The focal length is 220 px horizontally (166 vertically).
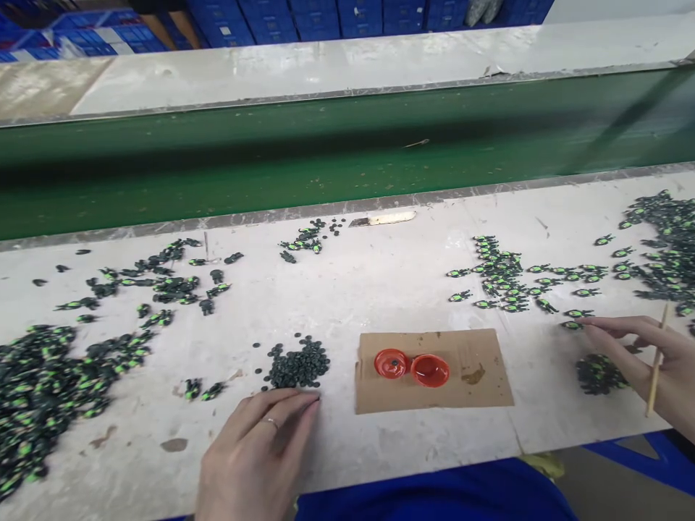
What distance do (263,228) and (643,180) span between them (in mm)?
641

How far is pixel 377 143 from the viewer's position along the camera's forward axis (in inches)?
17.31

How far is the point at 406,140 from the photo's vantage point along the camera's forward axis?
0.436m

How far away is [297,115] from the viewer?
0.502 m

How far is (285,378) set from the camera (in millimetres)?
263

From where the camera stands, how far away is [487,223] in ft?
1.049

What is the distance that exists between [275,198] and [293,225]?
0.086 metres

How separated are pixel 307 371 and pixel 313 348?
3.1 centimetres

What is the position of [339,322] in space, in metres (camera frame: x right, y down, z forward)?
(-0.008, 0.103, 0.286)

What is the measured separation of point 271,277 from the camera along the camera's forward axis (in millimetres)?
329

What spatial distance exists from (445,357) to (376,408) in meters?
0.102

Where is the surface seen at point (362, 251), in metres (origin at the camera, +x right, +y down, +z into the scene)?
(0.024, -0.017, 0.328)

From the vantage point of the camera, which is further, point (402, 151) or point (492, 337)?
point (402, 151)

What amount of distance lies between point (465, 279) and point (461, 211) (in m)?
0.148

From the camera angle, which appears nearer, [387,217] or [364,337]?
[364,337]

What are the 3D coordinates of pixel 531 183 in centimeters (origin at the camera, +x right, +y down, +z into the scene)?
(31.5, -17.5, 34.3)

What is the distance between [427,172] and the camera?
39.2 cm

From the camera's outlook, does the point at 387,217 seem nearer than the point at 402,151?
Yes

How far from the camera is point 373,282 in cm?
30.4

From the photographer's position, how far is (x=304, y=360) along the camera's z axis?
0.881 feet

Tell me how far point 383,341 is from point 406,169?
381 millimetres
